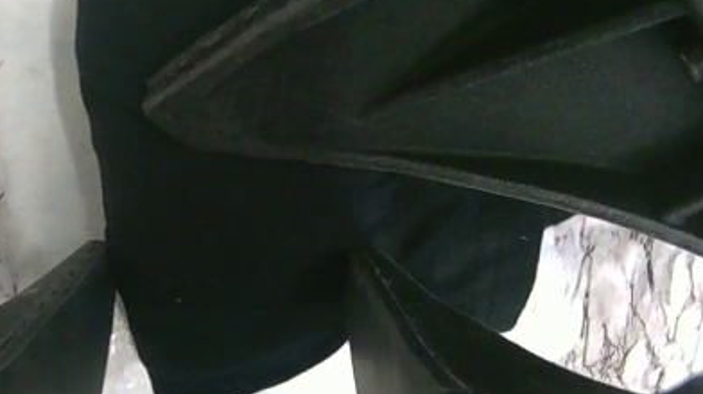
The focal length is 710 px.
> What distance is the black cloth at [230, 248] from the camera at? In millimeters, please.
approx. 143 mm
